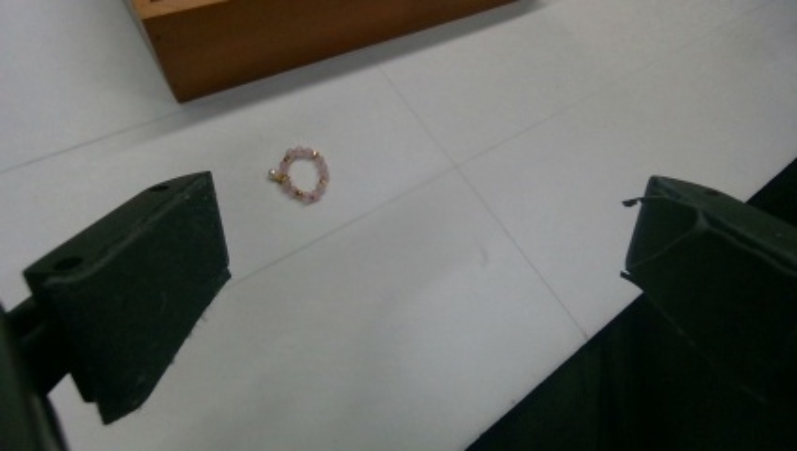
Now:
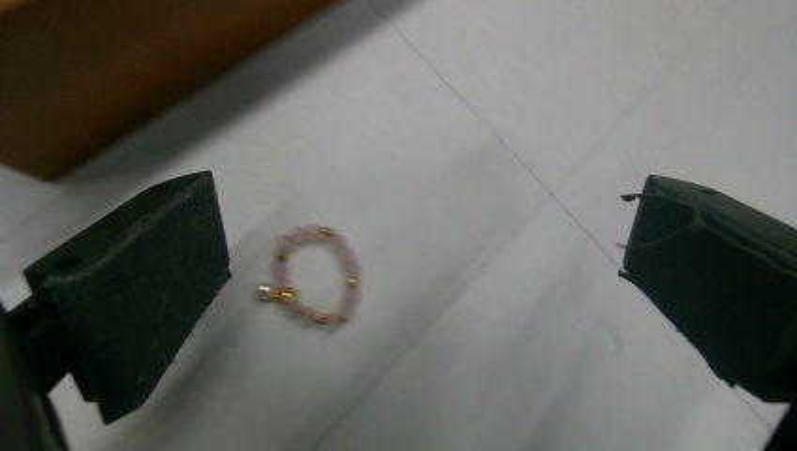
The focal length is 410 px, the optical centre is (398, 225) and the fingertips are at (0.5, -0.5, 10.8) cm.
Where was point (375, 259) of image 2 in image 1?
[338, 175]
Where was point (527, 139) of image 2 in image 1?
[446, 135]
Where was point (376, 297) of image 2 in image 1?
[333, 194]
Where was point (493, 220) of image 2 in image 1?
[415, 171]
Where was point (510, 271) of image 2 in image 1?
[419, 200]
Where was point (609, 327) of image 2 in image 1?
[479, 246]
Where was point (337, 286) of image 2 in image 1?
[314, 182]
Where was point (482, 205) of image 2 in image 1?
[410, 162]
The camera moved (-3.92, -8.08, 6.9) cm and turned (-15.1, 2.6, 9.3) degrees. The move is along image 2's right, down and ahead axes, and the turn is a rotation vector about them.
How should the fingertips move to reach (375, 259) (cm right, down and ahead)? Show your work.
In image 1: (338, 175)
Lens distortion: small
With the camera's turn undone = (338, 175) rotated by (15.1, -2.6, -9.3) degrees = (297, 72)
Shift in y = 72 - 259 = -187 px
Pixels from centre = 72 - 225 = -153 px
Depth = (focal length * move down - pixels from centre * move ahead) / shift = (410 * (-8.08) - (-153) * 6.9) / (-187) = (-3312.8 - (-1055.7)) / (-187) = -2257.1 / (-187) = 12.1 cm
Right of the camera = (x - centre x) * depth / focal length = (375 - 398) * 12.1 / 410 = -0.7 cm
Down from the camera = (y - centre y) * depth / focal length = (259 - 225) * 12.1 / 410 = 1.0 cm
From the fingertips = (right, down, depth) - fingertips = (-0.7, 1.0, 12.1) - (0.5, -0.5, 10.8) = (-1.2, 1.5, 1.3) cm
If I closed now, would that point be between the fingertips? maybe
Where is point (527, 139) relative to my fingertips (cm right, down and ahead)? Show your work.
In image 1: (446, 135)
Lens distortion: small
With the camera's turn undone = (446, 135) rotated by (15.1, -2.6, -9.3) degrees = (405, 7)
Shift in y = 7 - 139 = -132 px
Pixels from centre = 7 - 225 = -218 px
Depth = (focal length * move down - pixels from centre * move ahead) / shift = (410 * (-8.08) - (-218) * 6.9) / (-132) = (-3312.8 - (-1504.2)) / (-132) = -1808.6 / (-132) = 13.7 cm
Right of the camera = (x - centre x) * depth / focal length = (527 - 398) * 13.7 / 410 = 4.3 cm
Down from the camera = (y - centre y) * depth / focal length = (139 - 225) * 13.7 / 410 = -2.9 cm
From the fingertips = (right, down, depth) - fingertips = (4.3, -2.9, 13.7) - (0.5, -0.5, 10.8) = (3.8, -2.4, 2.9) cm
If I closed now, would that point be between the fingertips? no
